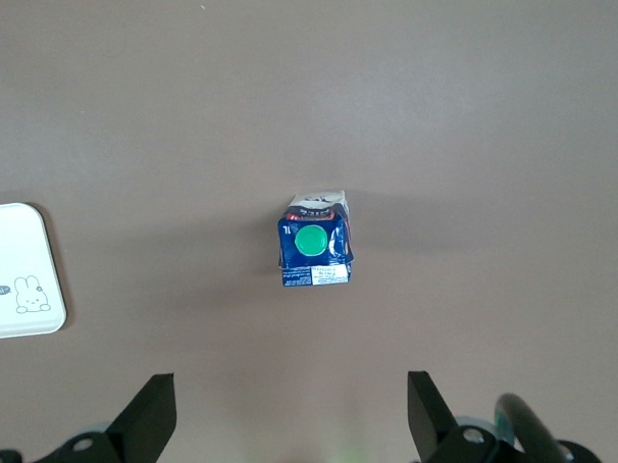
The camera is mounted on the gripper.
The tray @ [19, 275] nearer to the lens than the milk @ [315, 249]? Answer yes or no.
No.
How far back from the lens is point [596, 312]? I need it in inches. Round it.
About 24in.
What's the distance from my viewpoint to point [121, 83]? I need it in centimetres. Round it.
About 59cm.
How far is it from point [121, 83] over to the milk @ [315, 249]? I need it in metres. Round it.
About 0.41m.
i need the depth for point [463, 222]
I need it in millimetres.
About 596mm.
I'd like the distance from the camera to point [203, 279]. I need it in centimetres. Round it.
About 64cm.
